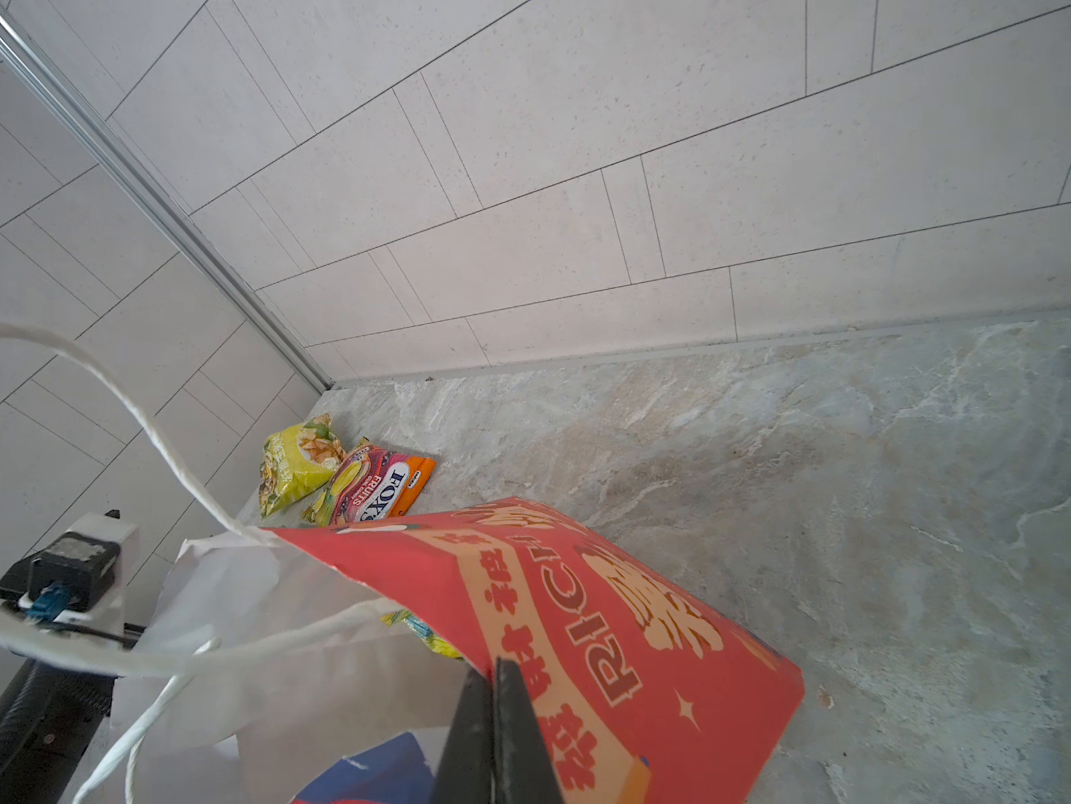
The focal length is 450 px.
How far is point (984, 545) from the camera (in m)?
0.286
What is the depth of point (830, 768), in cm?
25.7
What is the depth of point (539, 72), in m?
0.388
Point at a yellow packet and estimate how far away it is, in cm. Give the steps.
Location: (304, 453)
Edges: (262, 478), (339, 442)
Span in pixels = √((339 − 262)² + (478 − 442)²) = 85 px
Real span ≈ 12.6 cm
Distance = focal length × real span ÷ span in pixels = 450 × 12.6 ÷ 85 = 66.7 cm
